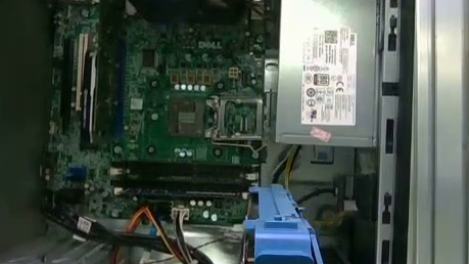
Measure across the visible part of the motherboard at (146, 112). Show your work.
True size ≈ 24.7 cm
Opposite edges: (51, 104), (267, 123)
Size in the image = sqrt((267 - 51)^2 + (123 - 104)^2) = 217 px
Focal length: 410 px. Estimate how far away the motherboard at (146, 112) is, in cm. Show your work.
Distance = focal length * true size / size in the image = 410 * 24.7 / 217 = 46.7 cm
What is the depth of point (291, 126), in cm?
31.7
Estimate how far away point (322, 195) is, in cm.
46.4
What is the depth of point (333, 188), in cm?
46.4
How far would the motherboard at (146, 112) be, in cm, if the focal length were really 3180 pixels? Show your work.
Distance = focal length * true size / size in the image = 3180 * 24.7 / 217 = 362.0 cm
